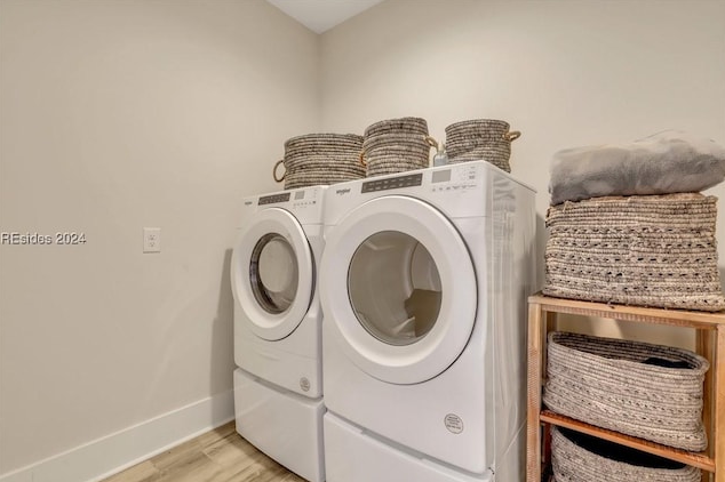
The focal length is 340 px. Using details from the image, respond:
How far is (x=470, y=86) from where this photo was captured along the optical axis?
66.5 inches

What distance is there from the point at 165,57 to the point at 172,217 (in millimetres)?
734

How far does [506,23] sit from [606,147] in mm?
981

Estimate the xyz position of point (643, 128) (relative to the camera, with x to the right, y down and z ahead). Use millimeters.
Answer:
(1052, -422, 1273)

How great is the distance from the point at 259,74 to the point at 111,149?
0.92 m

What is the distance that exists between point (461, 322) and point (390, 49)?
1723 mm

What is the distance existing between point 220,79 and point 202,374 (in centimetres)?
150

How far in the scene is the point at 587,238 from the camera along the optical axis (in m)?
0.99

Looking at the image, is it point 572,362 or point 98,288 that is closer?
point 572,362

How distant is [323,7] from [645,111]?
1782mm

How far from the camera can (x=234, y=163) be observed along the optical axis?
183 centimetres

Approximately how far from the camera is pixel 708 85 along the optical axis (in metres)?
1.18

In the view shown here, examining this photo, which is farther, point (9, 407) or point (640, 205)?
point (9, 407)

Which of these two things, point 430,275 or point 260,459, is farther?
point 260,459

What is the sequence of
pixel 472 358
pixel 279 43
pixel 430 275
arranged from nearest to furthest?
pixel 472 358 → pixel 430 275 → pixel 279 43

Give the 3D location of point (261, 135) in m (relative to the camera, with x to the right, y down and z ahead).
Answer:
(-0.58, -0.61, 1.96)

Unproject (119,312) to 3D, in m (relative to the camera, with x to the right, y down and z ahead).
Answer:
(-1.01, 0.30, 1.42)

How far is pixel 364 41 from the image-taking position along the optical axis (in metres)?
2.11

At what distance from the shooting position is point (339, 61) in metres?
2.24

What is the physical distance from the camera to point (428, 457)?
1003 millimetres

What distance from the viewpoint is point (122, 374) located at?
4.69 feet

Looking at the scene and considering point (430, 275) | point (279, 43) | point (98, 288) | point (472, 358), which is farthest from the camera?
point (279, 43)

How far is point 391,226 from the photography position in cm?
103
